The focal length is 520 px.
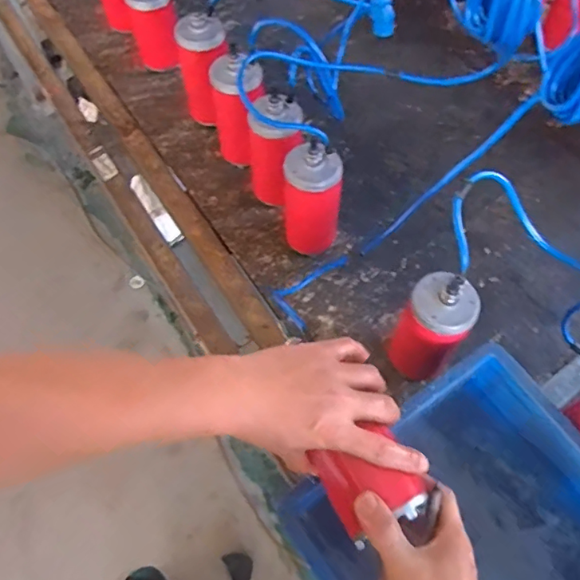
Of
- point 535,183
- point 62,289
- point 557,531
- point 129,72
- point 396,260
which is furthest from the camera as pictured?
point 62,289

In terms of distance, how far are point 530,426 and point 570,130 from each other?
622 mm

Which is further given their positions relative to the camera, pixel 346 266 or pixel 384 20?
pixel 346 266

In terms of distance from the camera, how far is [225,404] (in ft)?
1.342

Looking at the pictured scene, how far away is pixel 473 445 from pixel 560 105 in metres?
0.376

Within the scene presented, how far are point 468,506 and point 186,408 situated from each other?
368 millimetres

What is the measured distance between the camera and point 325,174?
2.136ft

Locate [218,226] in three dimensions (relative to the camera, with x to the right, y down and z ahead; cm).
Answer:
(-11.1, -10.0, 81.0)

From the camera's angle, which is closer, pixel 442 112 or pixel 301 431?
pixel 301 431

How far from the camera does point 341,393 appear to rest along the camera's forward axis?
43.9 centimetres

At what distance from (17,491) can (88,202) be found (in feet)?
2.976

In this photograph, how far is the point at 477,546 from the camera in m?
0.571

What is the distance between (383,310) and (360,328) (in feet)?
0.145

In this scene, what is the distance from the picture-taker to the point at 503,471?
22.36 inches

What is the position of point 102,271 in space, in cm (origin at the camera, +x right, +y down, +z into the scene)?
(-58.6, -5.9, 165.9)

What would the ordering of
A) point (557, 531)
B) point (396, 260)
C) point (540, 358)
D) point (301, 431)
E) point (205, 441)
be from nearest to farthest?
point (301, 431) < point (557, 531) < point (540, 358) < point (396, 260) < point (205, 441)

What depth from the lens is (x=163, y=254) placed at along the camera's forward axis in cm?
78.7

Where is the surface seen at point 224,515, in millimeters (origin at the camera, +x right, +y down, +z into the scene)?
(-160, 560, 1314)

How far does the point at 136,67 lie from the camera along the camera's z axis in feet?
3.264

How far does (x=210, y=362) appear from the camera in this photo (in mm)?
421

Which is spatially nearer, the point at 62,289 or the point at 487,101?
the point at 487,101

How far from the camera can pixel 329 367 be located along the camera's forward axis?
451 millimetres

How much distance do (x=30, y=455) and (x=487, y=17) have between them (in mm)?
587
